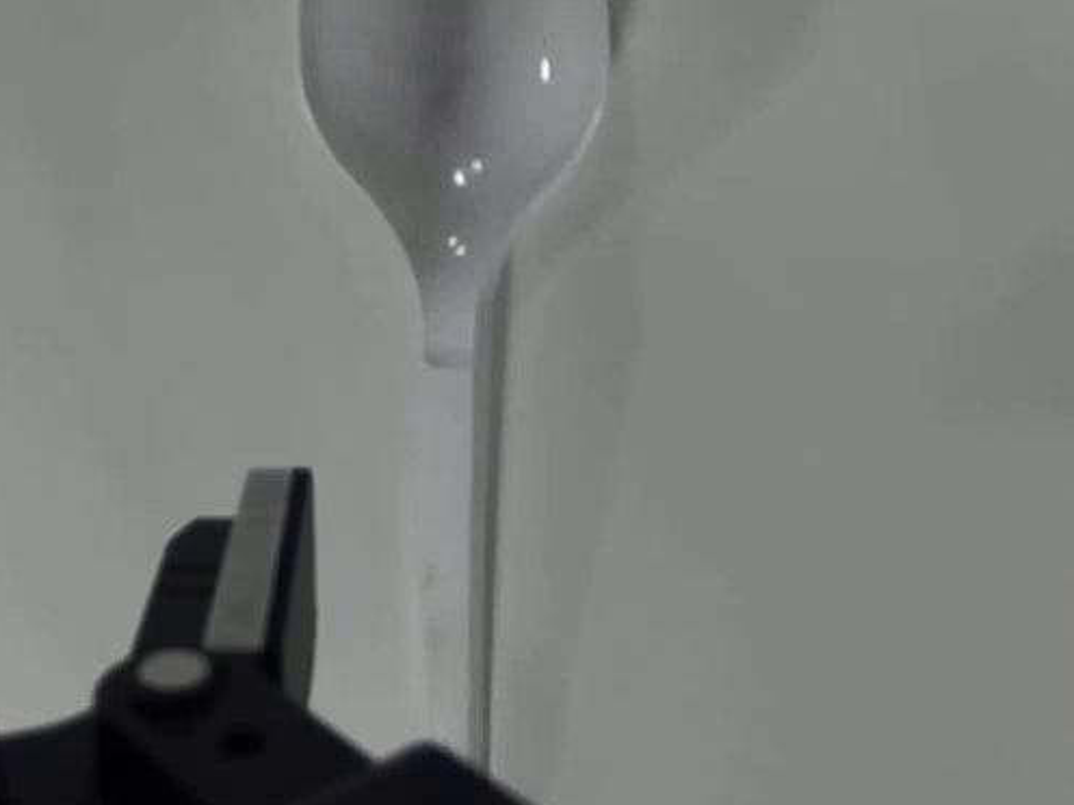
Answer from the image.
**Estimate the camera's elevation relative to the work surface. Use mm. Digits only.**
183

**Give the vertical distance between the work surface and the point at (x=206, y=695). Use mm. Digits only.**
84

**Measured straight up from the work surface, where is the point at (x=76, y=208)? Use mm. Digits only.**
0

